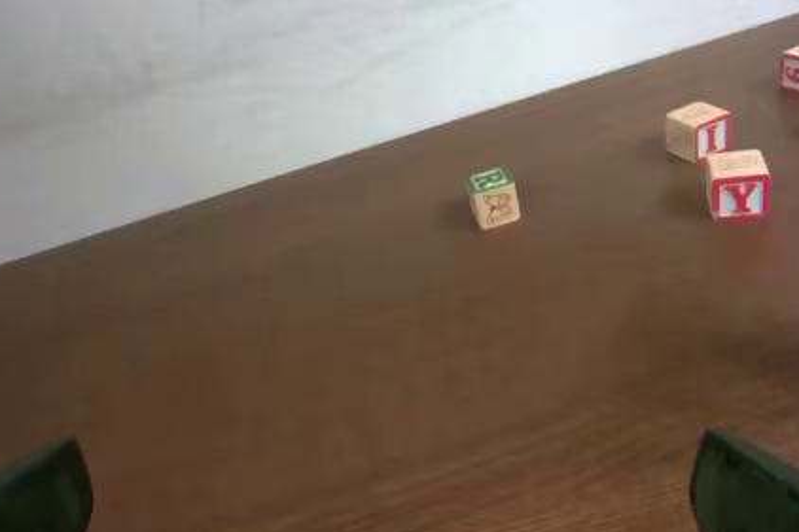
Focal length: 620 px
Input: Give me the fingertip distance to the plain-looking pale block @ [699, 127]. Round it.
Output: ~0.40 m
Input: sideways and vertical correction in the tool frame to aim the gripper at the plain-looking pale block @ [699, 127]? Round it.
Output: right: 0.21 m, down: 0.04 m
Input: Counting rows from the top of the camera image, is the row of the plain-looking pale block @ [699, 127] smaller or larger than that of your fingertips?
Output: smaller
